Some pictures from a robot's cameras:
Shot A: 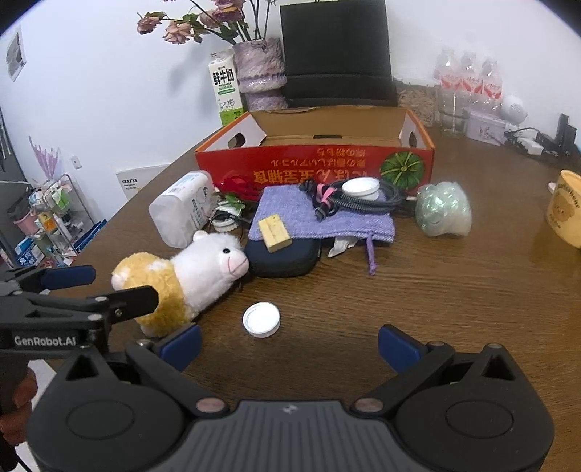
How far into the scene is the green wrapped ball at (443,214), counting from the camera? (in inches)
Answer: About 9.3 inches
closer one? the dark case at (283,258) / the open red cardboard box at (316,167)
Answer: The dark case
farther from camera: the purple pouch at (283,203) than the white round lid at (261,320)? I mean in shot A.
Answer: Yes
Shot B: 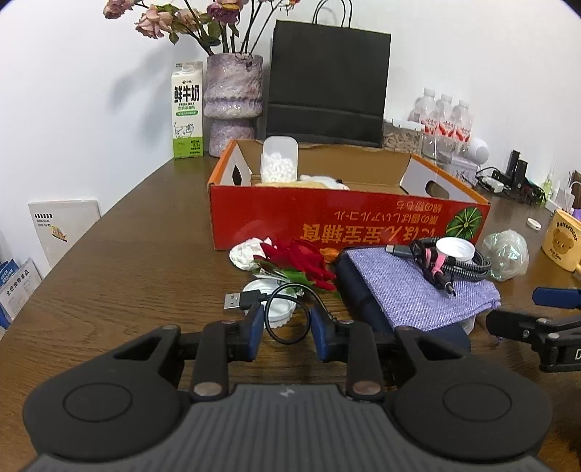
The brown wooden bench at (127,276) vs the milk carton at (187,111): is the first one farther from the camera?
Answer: No
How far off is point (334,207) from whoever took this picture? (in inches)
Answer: About 9.9 inches
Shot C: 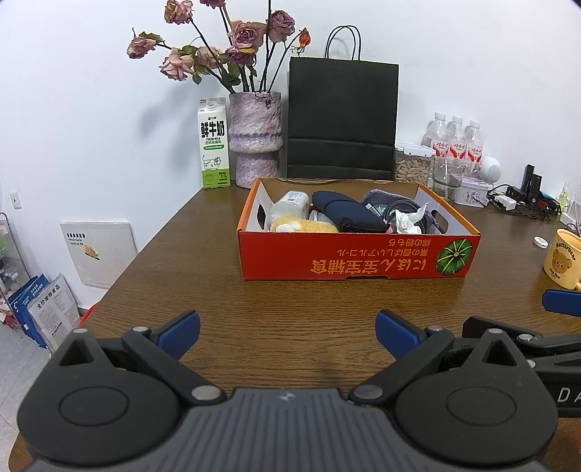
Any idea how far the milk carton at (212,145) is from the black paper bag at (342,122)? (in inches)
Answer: About 12.6 inches
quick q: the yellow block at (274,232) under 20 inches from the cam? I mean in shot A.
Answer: Yes
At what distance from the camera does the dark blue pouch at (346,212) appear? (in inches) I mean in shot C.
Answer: About 14.0 inches
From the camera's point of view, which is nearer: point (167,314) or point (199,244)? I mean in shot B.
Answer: Point (167,314)
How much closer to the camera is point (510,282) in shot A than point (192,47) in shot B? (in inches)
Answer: 12.6 inches
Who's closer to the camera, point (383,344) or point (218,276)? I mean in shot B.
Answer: Point (383,344)
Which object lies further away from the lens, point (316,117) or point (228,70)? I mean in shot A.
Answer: Point (228,70)
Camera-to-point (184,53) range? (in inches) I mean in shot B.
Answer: About 21.2 inches
